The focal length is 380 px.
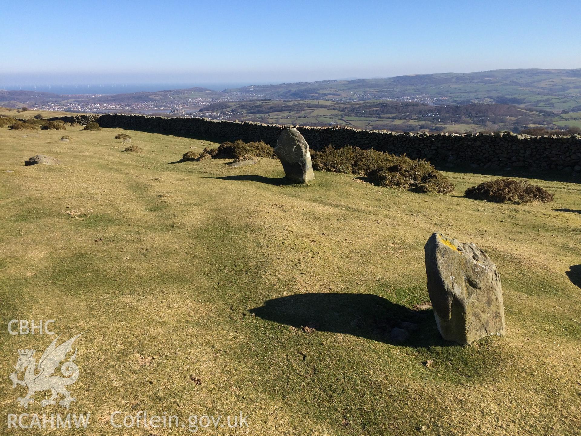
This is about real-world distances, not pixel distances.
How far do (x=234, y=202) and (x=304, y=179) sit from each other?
5.19 m

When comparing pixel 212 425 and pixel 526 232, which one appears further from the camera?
pixel 526 232

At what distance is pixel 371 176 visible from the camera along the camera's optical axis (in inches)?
847

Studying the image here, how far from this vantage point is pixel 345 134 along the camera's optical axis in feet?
107

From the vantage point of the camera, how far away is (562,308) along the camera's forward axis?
873 centimetres

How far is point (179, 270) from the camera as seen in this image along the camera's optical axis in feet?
32.3

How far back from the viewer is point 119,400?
223 inches

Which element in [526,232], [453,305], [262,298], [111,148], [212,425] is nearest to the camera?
[212,425]

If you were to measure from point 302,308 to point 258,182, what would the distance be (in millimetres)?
11476

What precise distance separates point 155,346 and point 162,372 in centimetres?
76

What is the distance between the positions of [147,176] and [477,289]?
16.3 metres

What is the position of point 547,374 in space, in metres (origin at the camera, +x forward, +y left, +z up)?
(6.52, -4.44, -2.72)

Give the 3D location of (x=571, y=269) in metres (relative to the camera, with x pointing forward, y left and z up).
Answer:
(10.80, -8.06, -1.46)

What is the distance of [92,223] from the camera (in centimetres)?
1241

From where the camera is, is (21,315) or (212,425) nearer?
(212,425)

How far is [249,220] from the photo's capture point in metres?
13.1

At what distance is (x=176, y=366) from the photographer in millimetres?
6453

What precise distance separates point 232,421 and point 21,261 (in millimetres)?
7547

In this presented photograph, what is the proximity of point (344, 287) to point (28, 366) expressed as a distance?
21.6 feet

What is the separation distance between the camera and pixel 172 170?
2181 cm

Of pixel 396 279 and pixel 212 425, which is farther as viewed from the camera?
pixel 396 279

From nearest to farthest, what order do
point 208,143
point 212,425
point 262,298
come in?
1. point 212,425
2. point 262,298
3. point 208,143

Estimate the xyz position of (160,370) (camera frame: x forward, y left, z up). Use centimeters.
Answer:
(634, 218, -257)
